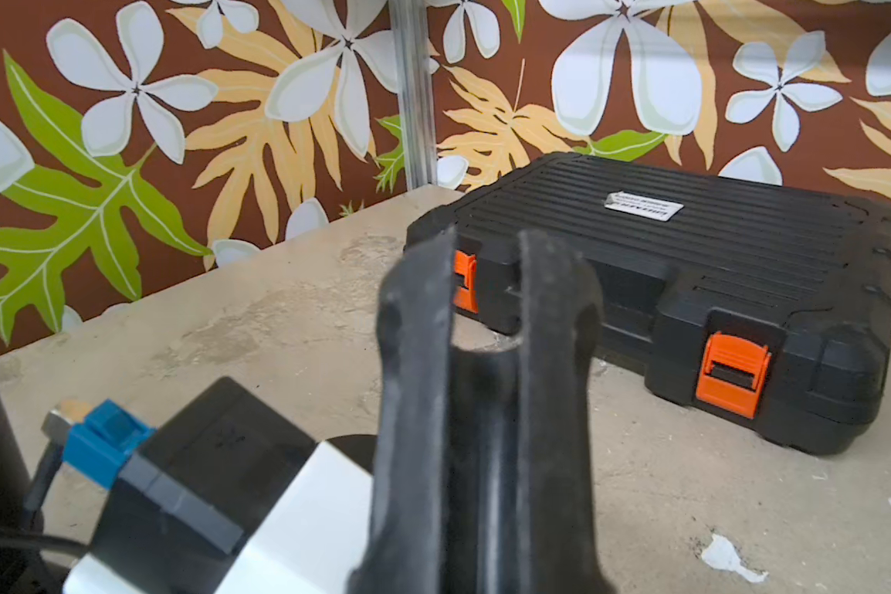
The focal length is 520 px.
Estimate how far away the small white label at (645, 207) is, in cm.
46.1
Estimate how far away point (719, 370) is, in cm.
32.9
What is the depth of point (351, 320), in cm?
49.0
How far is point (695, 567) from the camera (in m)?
0.272
